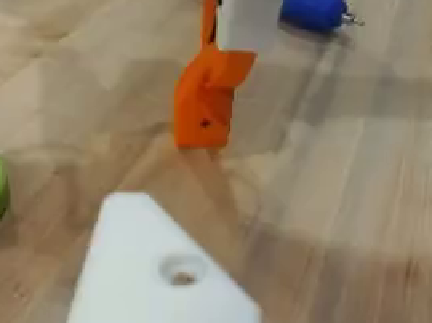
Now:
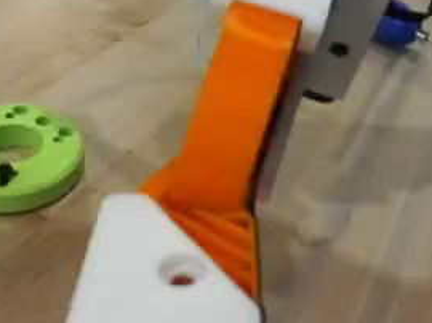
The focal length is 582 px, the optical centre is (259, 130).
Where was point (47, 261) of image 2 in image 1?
out of view
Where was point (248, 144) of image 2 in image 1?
moved
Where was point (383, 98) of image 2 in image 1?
[315, 84]
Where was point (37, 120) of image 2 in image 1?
out of view
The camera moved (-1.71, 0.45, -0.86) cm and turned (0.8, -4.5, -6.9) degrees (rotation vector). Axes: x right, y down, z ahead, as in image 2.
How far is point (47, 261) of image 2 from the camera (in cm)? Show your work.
Same point in image 1: out of view, so can't triangulate
Depth ≈ 33.3 cm
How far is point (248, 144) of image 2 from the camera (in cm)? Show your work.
Same point in image 1: it moved, so can't triangulate
Depth ≈ 13.2 cm
